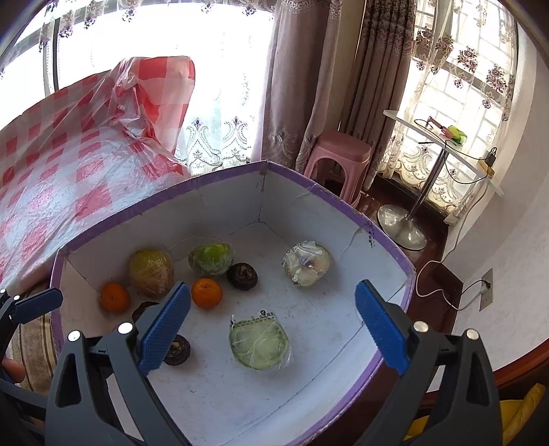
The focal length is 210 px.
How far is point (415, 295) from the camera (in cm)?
91.1
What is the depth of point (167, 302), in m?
0.09
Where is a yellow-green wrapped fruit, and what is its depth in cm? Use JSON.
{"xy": [150, 272], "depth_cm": 21.5}
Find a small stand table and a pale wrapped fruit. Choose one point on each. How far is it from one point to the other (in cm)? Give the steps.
Small stand table: at (442, 144), depth ≈ 63.5 cm
Pale wrapped fruit: at (306, 264), depth ≈ 27.2 cm
Offset across the image ≈ 78.4 cm
Depth offset = 63.5 − 27.2 = 36.3 cm
Total distance = √(offset across the image² + depth offset²) = √(78.4² + 36.3²) = 86.4 cm
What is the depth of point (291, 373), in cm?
19.8
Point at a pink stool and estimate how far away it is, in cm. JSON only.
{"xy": [339, 154], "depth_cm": 95.8}
